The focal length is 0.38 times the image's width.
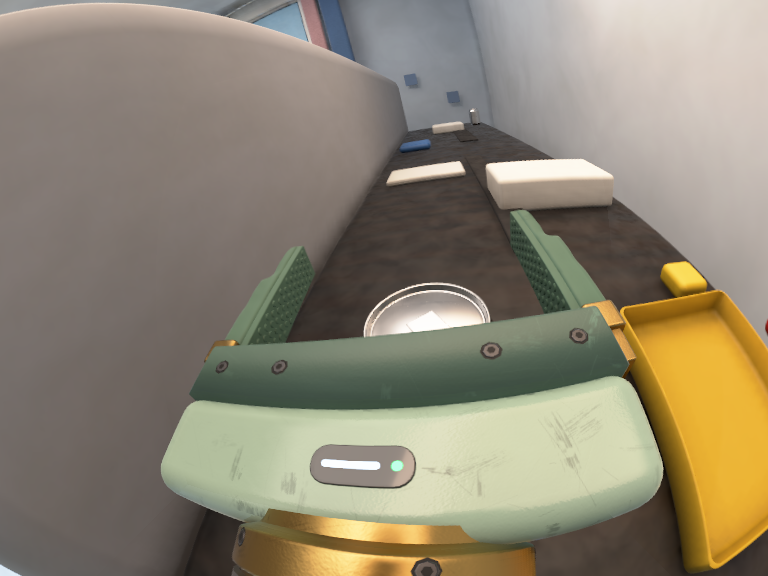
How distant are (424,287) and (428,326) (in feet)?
0.093

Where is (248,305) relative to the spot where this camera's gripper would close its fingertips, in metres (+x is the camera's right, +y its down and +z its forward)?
(-0.072, 0.031, -0.031)

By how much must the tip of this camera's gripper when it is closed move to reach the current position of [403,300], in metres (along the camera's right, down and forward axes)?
(-0.002, 0.030, -0.006)

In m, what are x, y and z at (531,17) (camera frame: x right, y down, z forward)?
(0.679, -1.246, 0.796)

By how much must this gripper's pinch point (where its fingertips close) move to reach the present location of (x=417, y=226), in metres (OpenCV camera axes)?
(0.044, -0.078, 0.321)

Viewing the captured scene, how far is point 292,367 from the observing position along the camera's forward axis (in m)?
0.067

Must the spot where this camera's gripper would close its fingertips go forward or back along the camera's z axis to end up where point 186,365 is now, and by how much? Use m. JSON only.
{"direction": "forward", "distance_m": 0.038}

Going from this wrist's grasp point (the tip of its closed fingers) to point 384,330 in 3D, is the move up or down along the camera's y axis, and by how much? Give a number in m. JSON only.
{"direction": "down", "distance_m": 0.043}

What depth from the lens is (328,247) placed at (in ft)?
1.580

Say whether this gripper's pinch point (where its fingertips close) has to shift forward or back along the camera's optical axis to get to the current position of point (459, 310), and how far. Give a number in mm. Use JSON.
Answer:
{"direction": "back", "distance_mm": 21}

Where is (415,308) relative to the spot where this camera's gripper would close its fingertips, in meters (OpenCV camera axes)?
(0.004, 0.033, -0.013)

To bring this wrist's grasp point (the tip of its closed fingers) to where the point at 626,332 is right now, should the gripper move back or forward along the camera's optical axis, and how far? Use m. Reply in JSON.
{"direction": "forward", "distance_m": 0.026}

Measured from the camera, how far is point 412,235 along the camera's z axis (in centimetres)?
44.8

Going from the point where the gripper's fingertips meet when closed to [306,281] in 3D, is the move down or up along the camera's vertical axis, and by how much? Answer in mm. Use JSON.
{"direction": "down", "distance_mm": 20}

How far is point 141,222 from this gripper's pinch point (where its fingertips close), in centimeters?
18.9

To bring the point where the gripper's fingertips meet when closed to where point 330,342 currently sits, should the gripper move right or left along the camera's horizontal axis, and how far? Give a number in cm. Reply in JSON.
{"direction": "left", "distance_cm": 2.5}

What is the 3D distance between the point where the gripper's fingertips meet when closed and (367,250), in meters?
0.294

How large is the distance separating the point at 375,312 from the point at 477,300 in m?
0.049

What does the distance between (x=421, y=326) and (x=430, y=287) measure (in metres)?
0.028

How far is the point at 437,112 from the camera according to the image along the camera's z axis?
7.727 feet
